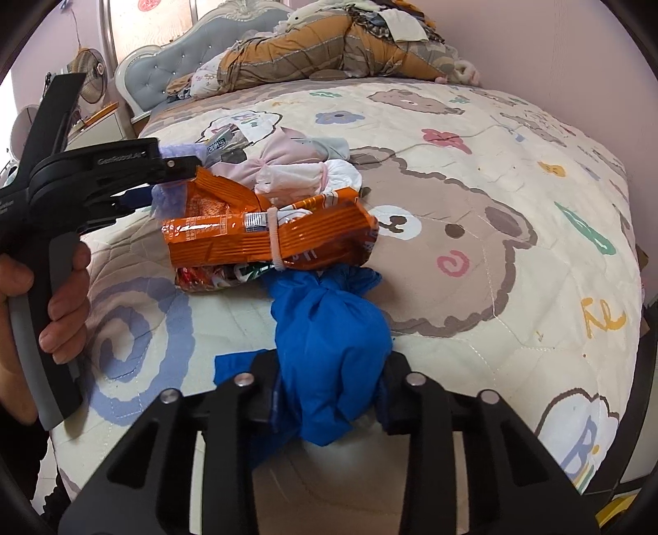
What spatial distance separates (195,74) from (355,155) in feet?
4.227

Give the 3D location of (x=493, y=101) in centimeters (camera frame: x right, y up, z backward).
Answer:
(63.3, 64.6, -67.0)

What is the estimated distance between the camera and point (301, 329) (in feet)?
0.303

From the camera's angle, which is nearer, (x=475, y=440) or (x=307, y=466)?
(x=475, y=440)

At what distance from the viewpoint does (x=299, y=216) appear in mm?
116

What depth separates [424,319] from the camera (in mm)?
127

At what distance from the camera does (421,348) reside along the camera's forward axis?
0.383 feet

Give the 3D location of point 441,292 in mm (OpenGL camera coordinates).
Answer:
(65, -15, -138)

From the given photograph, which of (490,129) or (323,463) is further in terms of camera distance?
(490,129)

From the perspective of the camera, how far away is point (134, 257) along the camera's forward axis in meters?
0.166

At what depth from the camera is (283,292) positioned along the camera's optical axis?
0.368 ft

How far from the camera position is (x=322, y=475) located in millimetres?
78

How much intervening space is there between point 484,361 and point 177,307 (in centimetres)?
18.1

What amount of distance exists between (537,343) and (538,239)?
10.5 centimetres

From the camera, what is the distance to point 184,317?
132mm

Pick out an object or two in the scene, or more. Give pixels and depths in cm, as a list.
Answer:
- banded orange snack bag (267, 243): 11.8 cm
- cartoon-print quilt (473, 329): 12.0 cm

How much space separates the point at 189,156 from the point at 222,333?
5.42 inches
